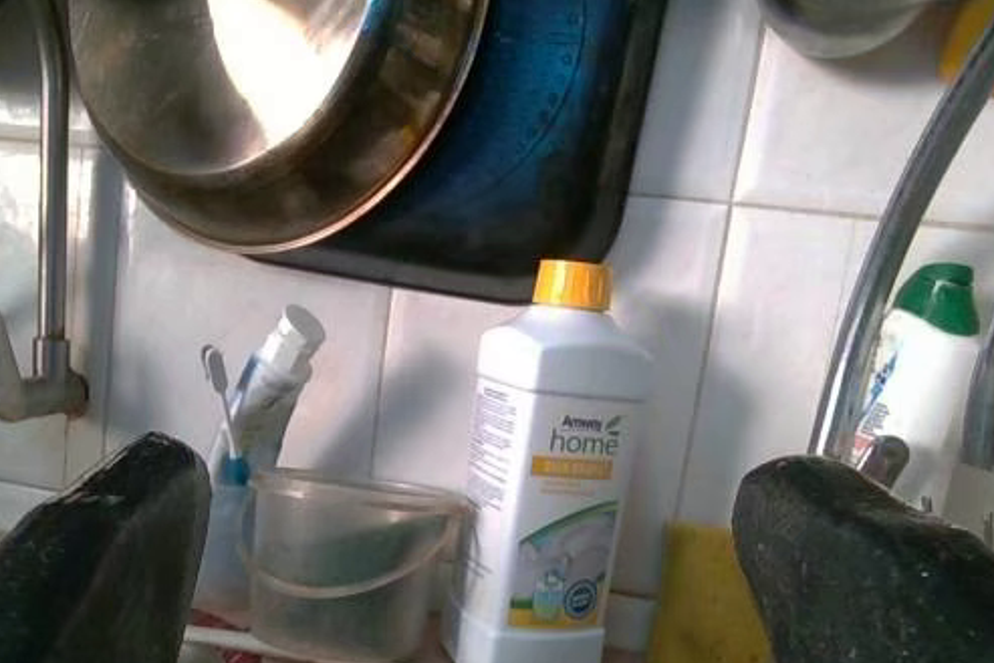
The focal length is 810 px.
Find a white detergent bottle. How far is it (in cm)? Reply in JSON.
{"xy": [543, 484], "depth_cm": 40.7}
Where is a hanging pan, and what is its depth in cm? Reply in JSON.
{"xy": [271, 85], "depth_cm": 42.0}
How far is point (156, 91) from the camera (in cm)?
45.4
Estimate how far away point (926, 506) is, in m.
0.40
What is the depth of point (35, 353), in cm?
52.6
